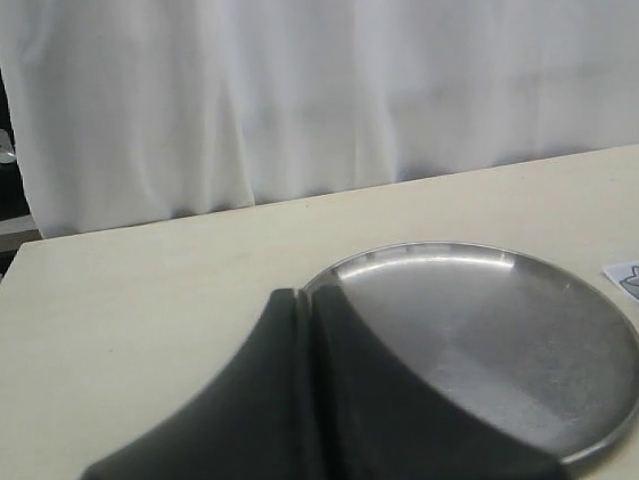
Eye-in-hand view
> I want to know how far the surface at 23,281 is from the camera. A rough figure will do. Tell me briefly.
The surface at 23,281 lies at roughly 0.57 meters from the camera.
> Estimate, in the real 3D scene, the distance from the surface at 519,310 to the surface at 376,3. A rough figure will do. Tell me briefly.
The surface at 376,3 lies at a distance from the surface at 519,310 of about 0.36 meters.
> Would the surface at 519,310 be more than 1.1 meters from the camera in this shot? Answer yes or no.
No
